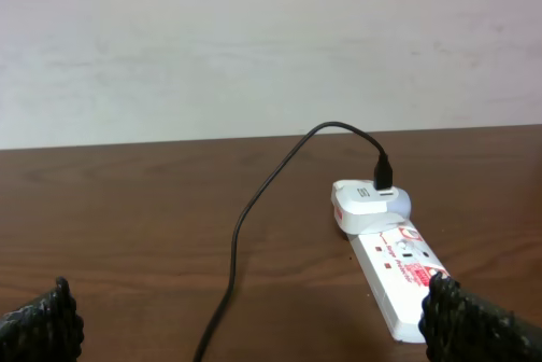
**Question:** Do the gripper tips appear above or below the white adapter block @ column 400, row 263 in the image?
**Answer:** below

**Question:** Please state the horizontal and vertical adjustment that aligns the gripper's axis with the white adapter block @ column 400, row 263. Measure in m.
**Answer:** right: 0.132 meters, down: 0.108 meters

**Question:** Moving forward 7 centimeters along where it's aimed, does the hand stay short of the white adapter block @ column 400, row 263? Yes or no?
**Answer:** yes

